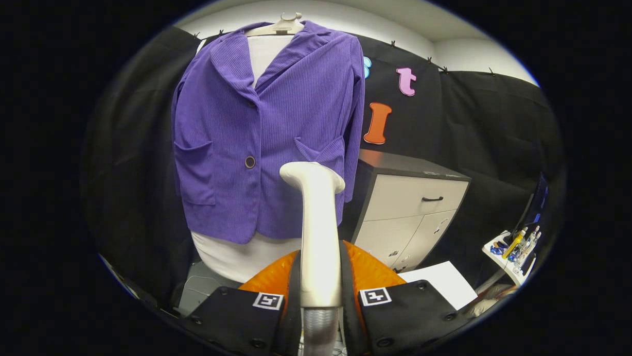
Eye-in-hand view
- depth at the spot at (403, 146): 108.9 cm
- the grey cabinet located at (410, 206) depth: 46.6 cm
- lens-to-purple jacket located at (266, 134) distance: 28.8 cm
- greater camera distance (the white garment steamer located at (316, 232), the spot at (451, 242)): the spot at (451, 242)
